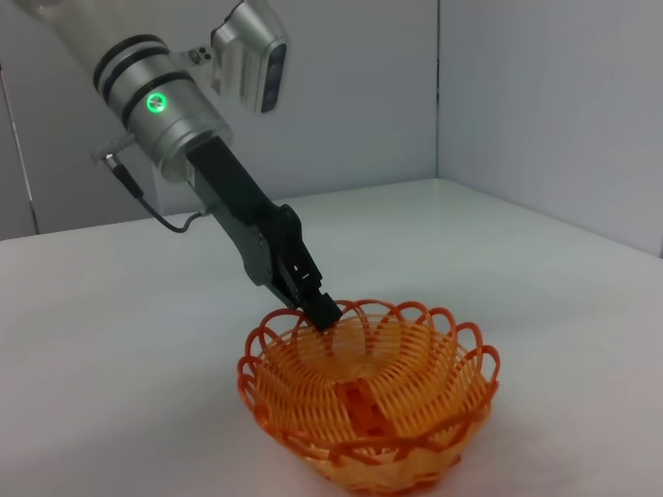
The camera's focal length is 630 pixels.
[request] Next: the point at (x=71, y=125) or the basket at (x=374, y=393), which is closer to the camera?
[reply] Looks like the basket at (x=374, y=393).
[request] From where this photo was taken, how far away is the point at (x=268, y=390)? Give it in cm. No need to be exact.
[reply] Depth: 34 centimeters.
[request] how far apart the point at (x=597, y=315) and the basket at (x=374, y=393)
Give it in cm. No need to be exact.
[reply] ~20 centimeters
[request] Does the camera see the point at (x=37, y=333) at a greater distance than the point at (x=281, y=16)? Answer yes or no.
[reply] no
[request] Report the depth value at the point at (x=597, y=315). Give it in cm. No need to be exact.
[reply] Looks like 46 centimeters.
